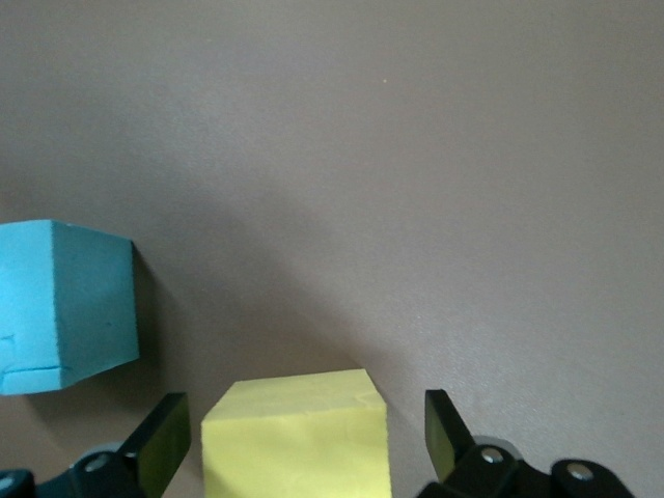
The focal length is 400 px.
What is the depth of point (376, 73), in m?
0.208
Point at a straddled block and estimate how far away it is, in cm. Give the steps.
Pixel: (296, 440)
Edge pixels: (201, 434), (387, 434)
Size in pixels = 387 - 201 = 186 px
Actual size ≈ 6.1 cm
Depth = focal length * actual size / size in pixels = 400 * 6.1 / 186 = 13.1 cm
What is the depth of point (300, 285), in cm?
19.8
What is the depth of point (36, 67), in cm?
20.4
